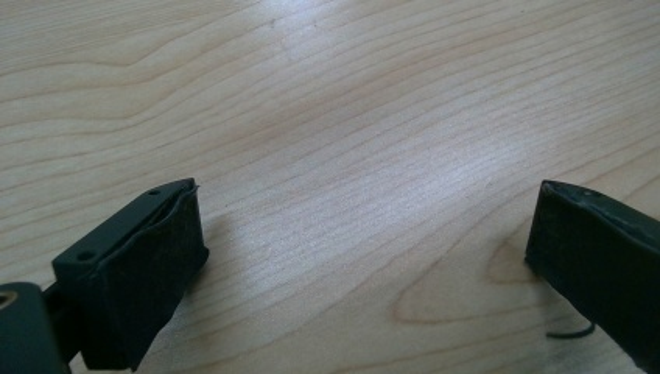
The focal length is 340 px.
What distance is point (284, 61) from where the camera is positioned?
0.421 feet

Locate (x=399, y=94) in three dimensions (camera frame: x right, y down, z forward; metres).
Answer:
(0.025, -0.033, 0.121)

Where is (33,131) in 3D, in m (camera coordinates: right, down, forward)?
(-0.103, -0.019, 0.117)

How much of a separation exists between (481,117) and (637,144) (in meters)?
0.05

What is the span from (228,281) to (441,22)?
12.6 centimetres

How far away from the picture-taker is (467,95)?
0.12m

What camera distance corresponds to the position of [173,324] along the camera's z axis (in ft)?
0.30

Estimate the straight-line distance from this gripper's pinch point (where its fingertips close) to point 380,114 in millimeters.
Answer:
34

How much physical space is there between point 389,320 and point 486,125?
0.237 ft

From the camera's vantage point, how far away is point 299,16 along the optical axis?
139 millimetres

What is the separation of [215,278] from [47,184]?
6.6 cm

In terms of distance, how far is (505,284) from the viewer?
0.09 metres

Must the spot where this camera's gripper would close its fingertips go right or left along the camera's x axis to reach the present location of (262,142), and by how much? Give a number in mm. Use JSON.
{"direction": "left", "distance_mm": 32}

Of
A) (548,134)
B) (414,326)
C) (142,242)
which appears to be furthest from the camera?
(548,134)

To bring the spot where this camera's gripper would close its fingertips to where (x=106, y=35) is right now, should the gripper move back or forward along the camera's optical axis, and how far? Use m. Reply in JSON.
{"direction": "forward", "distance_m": 0.023}

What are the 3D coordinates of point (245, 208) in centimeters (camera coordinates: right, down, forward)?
(-2.6, 0.6, 10.4)

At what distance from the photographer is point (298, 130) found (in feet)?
0.38

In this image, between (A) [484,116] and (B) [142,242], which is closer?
(B) [142,242]

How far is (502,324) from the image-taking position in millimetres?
89

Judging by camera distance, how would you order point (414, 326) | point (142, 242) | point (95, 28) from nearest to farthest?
point (142, 242) < point (414, 326) < point (95, 28)

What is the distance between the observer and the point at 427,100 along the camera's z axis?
12.0cm

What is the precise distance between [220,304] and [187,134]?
0.191 feet

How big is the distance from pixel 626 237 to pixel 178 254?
9.0cm

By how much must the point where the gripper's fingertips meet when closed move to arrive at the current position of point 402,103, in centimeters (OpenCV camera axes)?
(1.6, -3.7, 0.6)

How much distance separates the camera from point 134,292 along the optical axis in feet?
0.20

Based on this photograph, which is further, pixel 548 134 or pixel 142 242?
pixel 548 134

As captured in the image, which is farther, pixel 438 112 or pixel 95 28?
pixel 95 28
